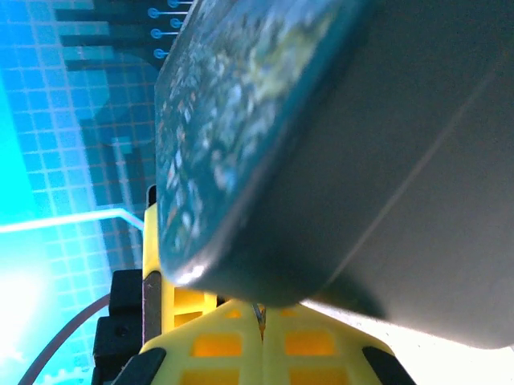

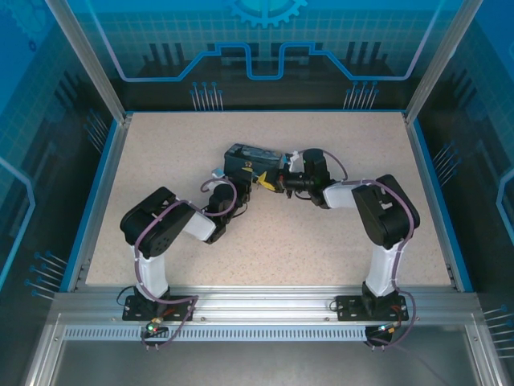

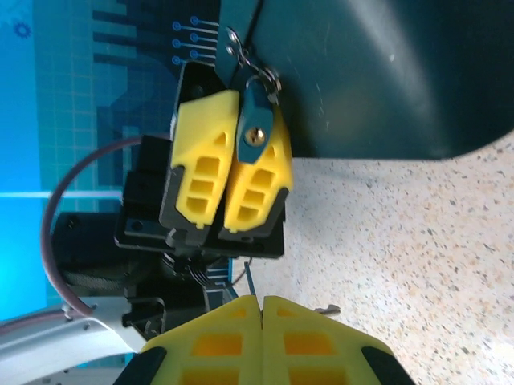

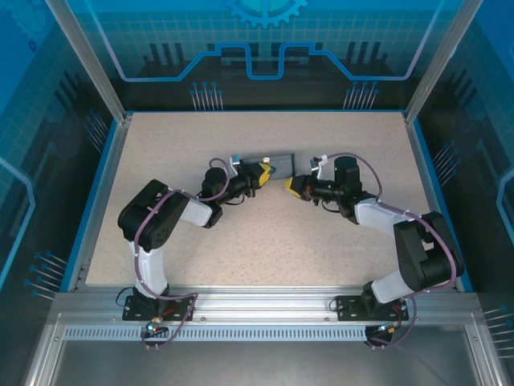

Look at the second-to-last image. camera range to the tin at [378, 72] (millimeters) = 74
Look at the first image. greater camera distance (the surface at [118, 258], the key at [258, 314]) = surface at [118, 258]
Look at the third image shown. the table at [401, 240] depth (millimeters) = 238
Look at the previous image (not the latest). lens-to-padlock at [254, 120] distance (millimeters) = 117
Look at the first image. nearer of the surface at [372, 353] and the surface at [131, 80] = surface at [372, 353]
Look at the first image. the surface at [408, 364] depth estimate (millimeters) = 199
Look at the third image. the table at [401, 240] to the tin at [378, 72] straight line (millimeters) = 194
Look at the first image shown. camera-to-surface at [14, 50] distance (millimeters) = 555
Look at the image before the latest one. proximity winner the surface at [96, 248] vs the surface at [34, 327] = surface at [96, 248]
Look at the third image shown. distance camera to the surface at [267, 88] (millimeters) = 127
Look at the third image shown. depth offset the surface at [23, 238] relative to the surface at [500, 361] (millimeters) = 487
